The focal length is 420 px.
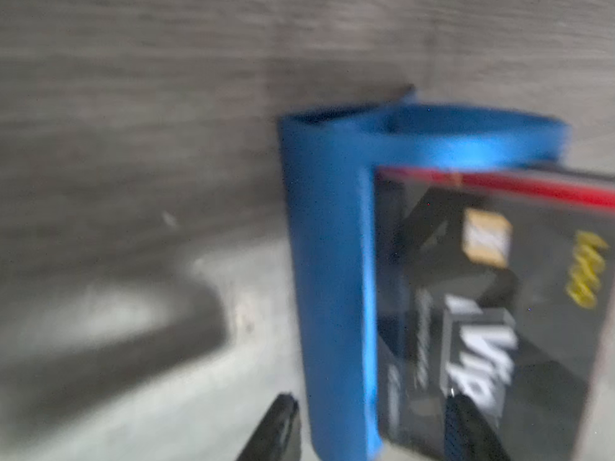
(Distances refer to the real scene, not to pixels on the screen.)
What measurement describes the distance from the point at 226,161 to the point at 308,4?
3.6 cm

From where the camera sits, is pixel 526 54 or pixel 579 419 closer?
pixel 579 419

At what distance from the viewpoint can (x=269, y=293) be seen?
111 mm

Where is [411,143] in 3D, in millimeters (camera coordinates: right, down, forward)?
(20, -15, 75)

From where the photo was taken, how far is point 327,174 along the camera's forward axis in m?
0.087

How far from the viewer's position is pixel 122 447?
0.103 m

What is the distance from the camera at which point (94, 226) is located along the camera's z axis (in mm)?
82

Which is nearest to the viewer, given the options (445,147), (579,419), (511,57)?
(445,147)

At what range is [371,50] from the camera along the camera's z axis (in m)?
0.098

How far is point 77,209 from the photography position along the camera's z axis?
0.261 feet

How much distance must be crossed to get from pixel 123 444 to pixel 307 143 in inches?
2.93

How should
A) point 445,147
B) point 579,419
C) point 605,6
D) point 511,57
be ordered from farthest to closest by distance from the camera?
1. point 605,6
2. point 511,57
3. point 579,419
4. point 445,147

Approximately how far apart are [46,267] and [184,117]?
34 mm

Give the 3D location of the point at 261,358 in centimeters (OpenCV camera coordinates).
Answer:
(-1.1, 3.1, 11.7)

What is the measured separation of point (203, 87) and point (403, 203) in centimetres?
4.7

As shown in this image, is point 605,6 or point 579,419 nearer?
point 579,419

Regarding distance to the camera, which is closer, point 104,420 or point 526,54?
point 104,420

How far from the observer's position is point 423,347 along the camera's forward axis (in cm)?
10.7

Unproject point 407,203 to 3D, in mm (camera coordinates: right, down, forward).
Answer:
(23, -6, 90)

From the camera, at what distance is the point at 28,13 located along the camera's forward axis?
0.214ft

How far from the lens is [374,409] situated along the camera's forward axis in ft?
0.391

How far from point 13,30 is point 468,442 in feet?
0.322

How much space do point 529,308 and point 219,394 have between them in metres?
0.078
